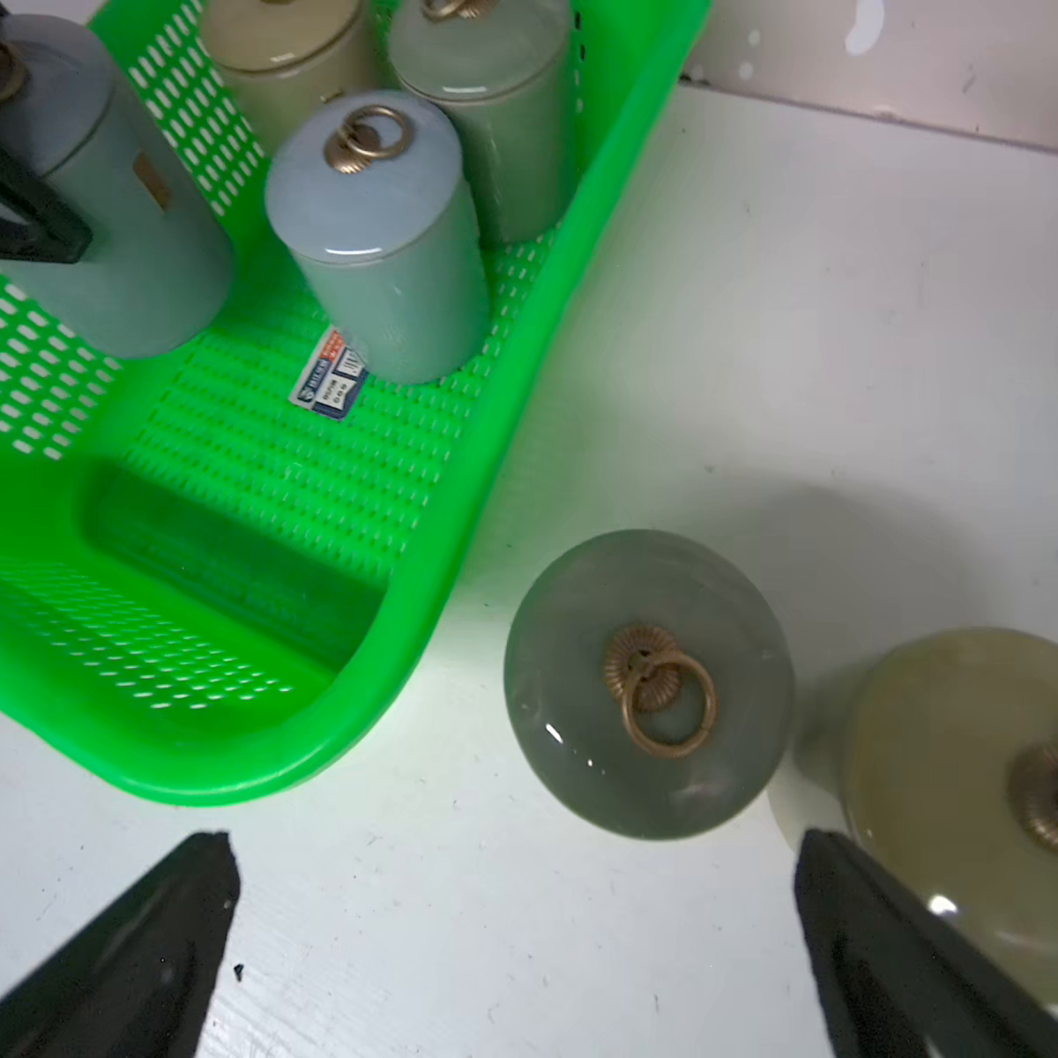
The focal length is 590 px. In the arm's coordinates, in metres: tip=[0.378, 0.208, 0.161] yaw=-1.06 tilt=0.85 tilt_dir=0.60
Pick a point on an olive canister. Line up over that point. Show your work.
Olive canister: pixel (649, 682)
Where the gripper would land: (550, 814)
Offset right in the picture ~ 0.029 m
Offset up in the picture ~ 0.034 m
Picture right, in the arm's axes = (cos(yaw), sin(yaw)) = (cos(-1.06), sin(-1.06)) = (0.489, -0.872)
Picture up, in the arm's axes = (-sin(yaw), cos(yaw)) = (0.872, 0.489)
Move = offset right * picture right + offset up * picture up = 0.029 * (0.489, -0.872) + 0.034 * (0.872, 0.489) = (0.044, -0.009) m
New position = tip + move = (0.378, 0.208) + (0.044, -0.009) = (0.422, 0.199) m
Distance to move = sqrt(0.044**2 + (-0.009)**2) = 0.045 m
Already lined up (within 0.02 m)? 0.045 >= 0.02, so no
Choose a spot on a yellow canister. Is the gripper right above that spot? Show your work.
Yellow canister: pixel (1025, 807)
Where the gripper would land: (550, 814)
Offset right in the picture ~ 0.112 m
Offset up in the picture ~ 0.007 m
Picture right, in the arm's axes = (cos(yaw), sin(yaw)) = (cos(-1.06), sin(-1.06)) = (0.489, -0.872)
Picture up, in the arm's axes = (-sin(yaw), cos(yaw)) = (0.872, 0.489)
Move = offset right * picture right + offset up * picture up = 0.112 * (0.489, -0.872) + 0.007 * (0.872, 0.489) = (0.061, -0.094) m
New position = tip + move = (0.378, 0.208) + (0.061, -0.094) = (0.439, 0.114) m
Distance to move = sqrt(0.061**2 + (-0.094)**2) = 0.112 m
Lined up (within 0.02 m)? 0.112 >= 0.02, so no
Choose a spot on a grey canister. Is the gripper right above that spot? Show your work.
Grey canister: pixel (118, 228)
Where the gripper would land: (550, 814)
Offset right in the picture ~ -0.146 m
Offset up in the picture ~ 0.180 m
Picture right, in the arm's axes = (cos(yaw), sin(yaw)) = (cos(-1.06), sin(-1.06)) = (0.489, -0.872)
Picture up, in the arm's axes = (-sin(yaw), cos(yaw)) = (0.872, 0.489)
Move = offset right * picture right + offset up * picture up = -0.146 * (0.489, -0.872) + 0.180 * (0.872, 0.489) = (0.086, 0.215) m
New position = tip + move = (0.378, 0.208) + (0.086, 0.215) = (0.464, 0.423) m
Distance to move = sqrt(0.086**2 + 0.215**2) = 0.232 m
Lined up (within 0.02 m)? 0.232 >= 0.02, so no
